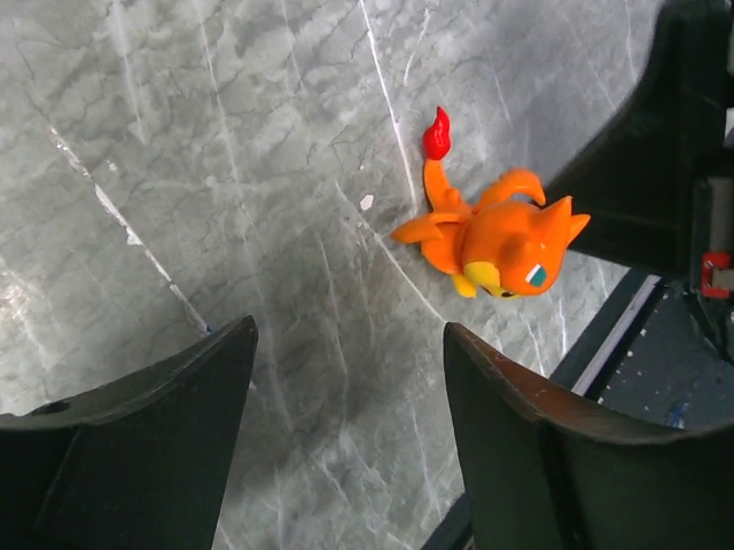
Along the gripper's pointing direction, how far is the fingertip plane from the small orange spiky plastic creature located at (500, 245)?
A. 72 mm
B. 33 mm
Answer:
B.
With respect to the gripper, is the small orange spiky plastic creature located on the left or on the right?
A. right
B. left
Answer:
A.
